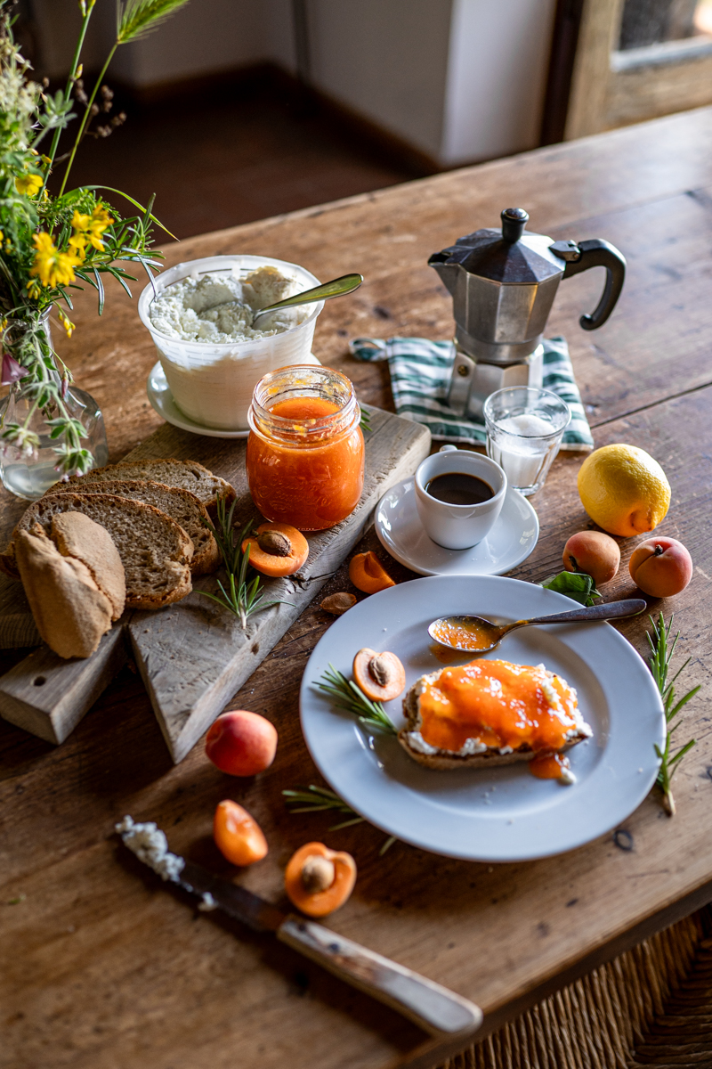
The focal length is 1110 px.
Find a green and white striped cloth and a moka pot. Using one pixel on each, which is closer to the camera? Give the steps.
Green and white striped cloth: at (434, 379), depth ≈ 101.9 cm
Moka pot: at (512, 301), depth ≈ 90.7 cm
Compare the depths: 90.7 < 101.9
Answer: moka pot
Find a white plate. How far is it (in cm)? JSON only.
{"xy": [502, 790], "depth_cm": 68.5}
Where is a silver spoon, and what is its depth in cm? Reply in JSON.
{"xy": [498, 632], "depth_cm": 76.3}
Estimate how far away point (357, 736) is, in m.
0.707
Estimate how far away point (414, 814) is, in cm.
66.6
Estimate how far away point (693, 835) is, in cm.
68.0
